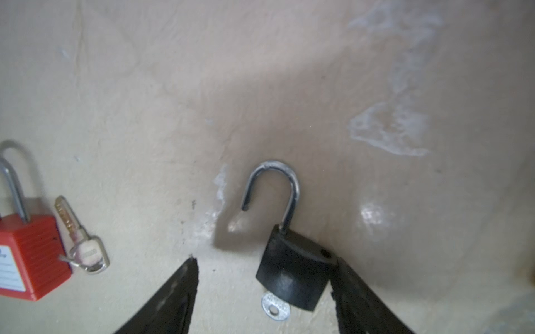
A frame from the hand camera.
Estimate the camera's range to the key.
about 0.124 meters
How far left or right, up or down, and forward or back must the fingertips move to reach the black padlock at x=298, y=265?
right 0.016 meters, up 0.011 meters and back 0.005 meters
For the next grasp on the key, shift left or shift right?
left
